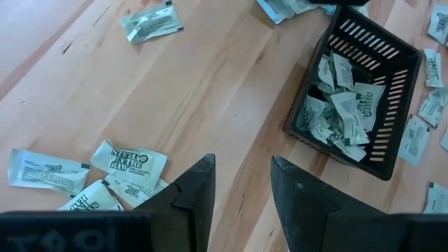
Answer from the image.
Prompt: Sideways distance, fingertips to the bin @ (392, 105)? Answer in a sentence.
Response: It's 6.9 inches to the right.

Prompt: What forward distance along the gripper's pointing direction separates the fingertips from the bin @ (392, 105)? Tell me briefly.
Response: Still 5.8 inches.

